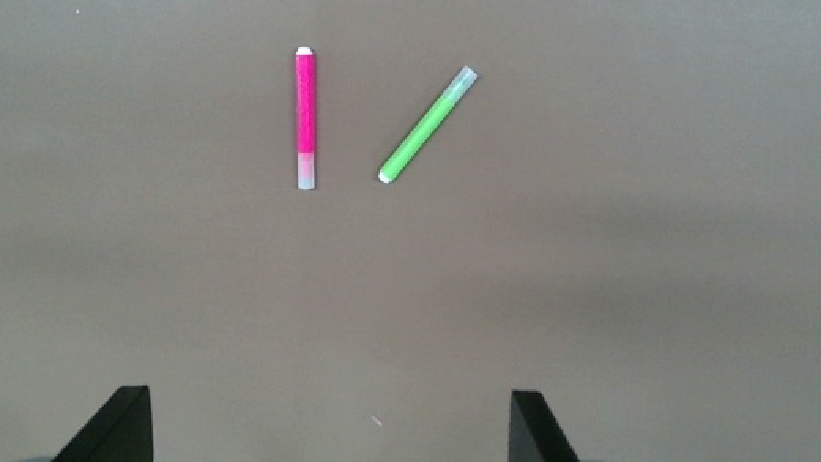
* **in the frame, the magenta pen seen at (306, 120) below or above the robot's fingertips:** Above.
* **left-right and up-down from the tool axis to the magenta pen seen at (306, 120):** Left 5.1 centimetres / up 7.1 centimetres.
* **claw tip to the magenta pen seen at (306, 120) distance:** 42.7 centimetres.
